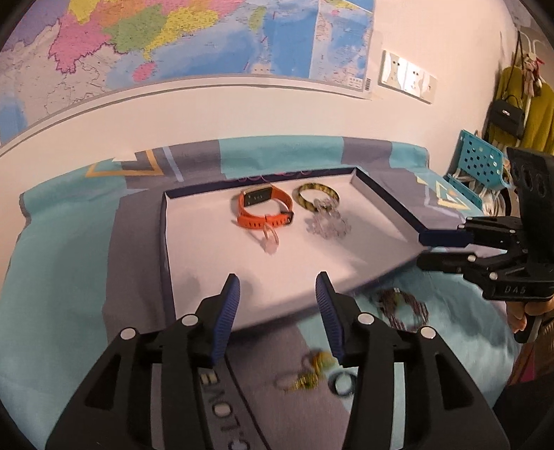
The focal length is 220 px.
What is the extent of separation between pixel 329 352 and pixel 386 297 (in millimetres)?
86

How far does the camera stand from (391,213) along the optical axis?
285 millimetres

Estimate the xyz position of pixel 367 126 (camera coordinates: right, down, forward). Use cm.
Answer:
(21.1, -22.7, 43.4)

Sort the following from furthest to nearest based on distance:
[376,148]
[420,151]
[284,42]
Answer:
1. [420,151]
2. [376,148]
3. [284,42]

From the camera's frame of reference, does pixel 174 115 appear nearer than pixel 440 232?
No

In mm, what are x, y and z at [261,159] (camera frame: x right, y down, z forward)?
(-27, -116, 369)

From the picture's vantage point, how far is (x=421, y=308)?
18.0 centimetres

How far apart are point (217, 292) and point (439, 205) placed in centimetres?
42.2

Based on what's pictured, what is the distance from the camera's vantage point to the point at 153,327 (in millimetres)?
143

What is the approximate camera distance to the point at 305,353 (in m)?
0.148

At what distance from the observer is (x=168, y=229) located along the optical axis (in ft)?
0.747

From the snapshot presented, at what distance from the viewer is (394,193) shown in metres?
0.349

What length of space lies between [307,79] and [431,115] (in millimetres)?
460

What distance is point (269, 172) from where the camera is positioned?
0.379m

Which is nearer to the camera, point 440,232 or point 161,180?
point 440,232

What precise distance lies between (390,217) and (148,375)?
0.322 m

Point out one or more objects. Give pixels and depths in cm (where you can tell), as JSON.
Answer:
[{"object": "white tray", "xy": [205, 264], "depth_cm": 20.1}, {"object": "yellow-black bangle", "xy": [316, 197]}, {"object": "dark beaded bracelet", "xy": [402, 308]}, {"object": "wall map", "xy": [190, 42]}, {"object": "blurred gold trinket", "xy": [312, 371], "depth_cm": 13.5}, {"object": "dark ring", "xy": [342, 382]}]

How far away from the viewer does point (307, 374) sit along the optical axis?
13.3 cm
